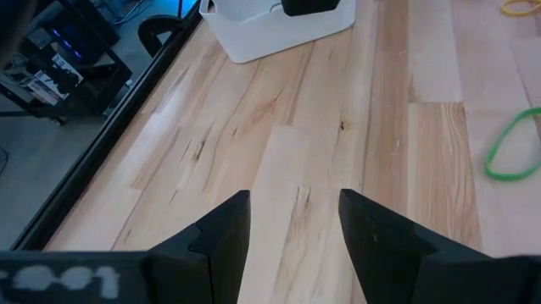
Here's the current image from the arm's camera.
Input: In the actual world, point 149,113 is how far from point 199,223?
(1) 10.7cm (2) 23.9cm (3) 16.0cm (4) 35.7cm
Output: (4) 35.7cm
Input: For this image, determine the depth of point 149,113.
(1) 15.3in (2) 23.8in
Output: (1) 15.3in
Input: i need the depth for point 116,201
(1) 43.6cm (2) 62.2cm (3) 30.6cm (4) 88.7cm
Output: (3) 30.6cm
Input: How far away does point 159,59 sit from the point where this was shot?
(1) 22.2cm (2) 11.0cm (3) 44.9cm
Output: (3) 44.9cm
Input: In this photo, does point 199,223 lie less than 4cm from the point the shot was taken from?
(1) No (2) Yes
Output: (1) No
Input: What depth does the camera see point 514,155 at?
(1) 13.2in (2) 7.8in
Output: (2) 7.8in
